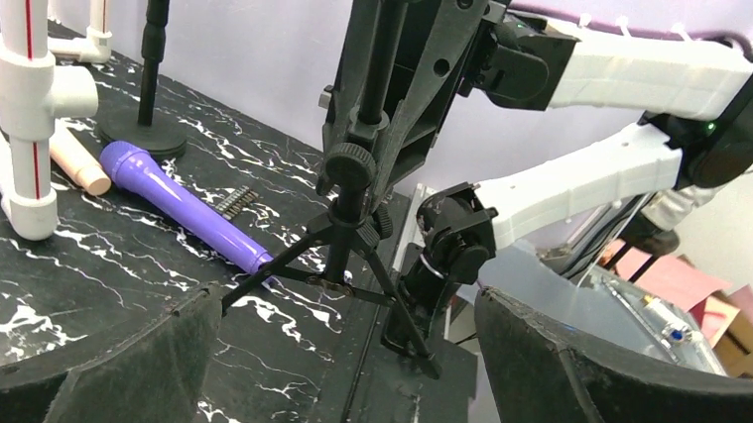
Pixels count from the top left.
### Which direction should the purple microphone @ <137, 175> be pushed, away from the camera or toward the camera, so it ends up the same distance from the lens as the small black tripod @ <350, 228>?
Toward the camera

### A person stands across from the camera looking straight at it. To that person, is the small black tripod @ <350, 228> on the right or left side of the purple microphone @ <137, 175>?
Left

### Between saying the small dark toothed strip @ <239, 198> is on the photo's right and saying it is on the photo's left, which is accurate, the first or the second?
The second

### Sorting detections by x ascending, would the beige microphone @ <78, 163> come after or before an object sitting exactly at the image centre?
Before

### Were the small black tripod @ <350, 228> swapped with the beige microphone @ <78, 163>, would the small black tripod @ <350, 228> move toward the left side of the frame?
Yes

### If a grayscale depth render shows close things white and distant things black, which would be blacker, the purple microphone @ <137, 175> or the small black tripod @ <350, 228>?
The purple microphone

